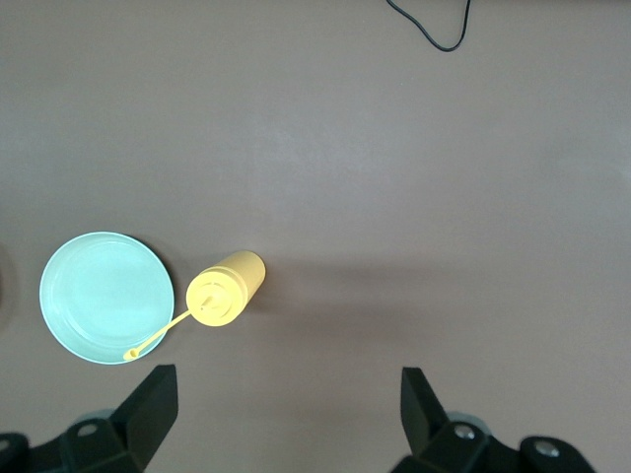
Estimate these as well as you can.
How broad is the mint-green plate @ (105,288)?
Close to 19.5 cm.
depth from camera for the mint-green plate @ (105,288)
Its depth is about 57.2 cm.
